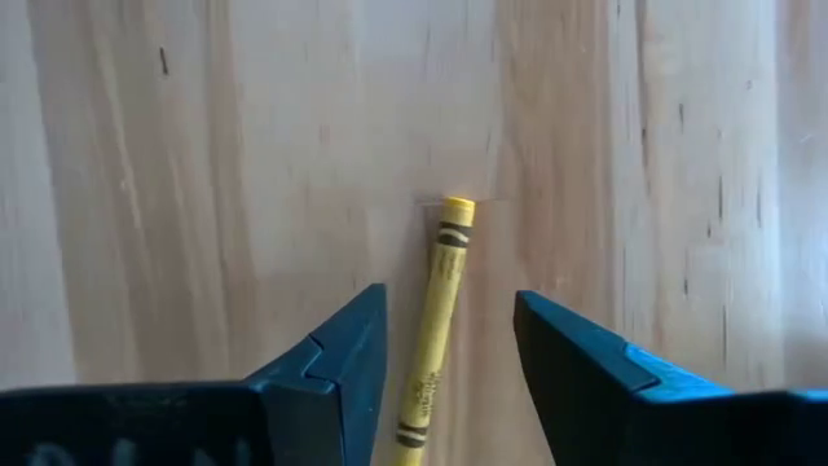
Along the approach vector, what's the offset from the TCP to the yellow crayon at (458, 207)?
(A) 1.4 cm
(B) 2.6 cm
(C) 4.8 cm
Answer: B
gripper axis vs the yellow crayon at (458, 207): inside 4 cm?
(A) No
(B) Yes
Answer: B
